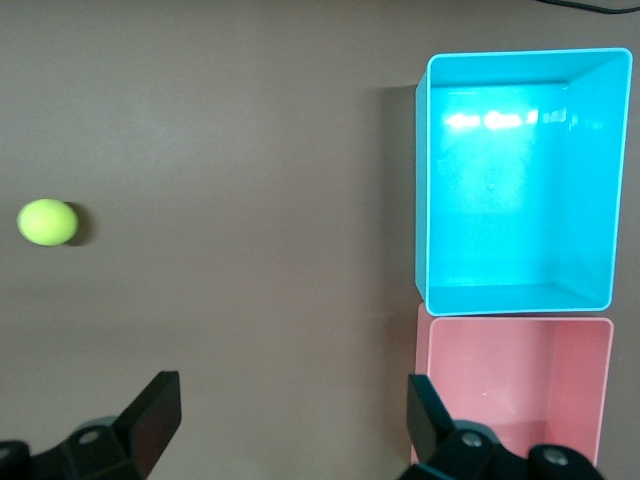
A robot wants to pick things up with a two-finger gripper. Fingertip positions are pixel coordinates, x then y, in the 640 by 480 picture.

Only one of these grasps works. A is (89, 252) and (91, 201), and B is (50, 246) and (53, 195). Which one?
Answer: B

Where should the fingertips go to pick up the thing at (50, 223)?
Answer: [[45, 192], [59, 250]]

